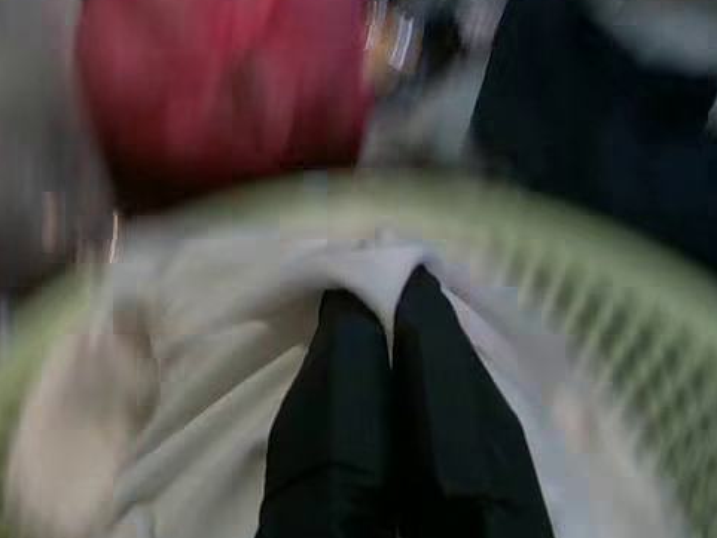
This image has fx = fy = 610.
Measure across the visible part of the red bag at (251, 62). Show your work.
Real span ≈ 15.1 cm
Opposite edges: (77, 58), (361, 66)
Span in pixels = √((361 − 77)² + (66 − 58)²) = 284 px
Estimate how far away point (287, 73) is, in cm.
30.8
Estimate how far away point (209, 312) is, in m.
0.134
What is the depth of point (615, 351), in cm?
20.5
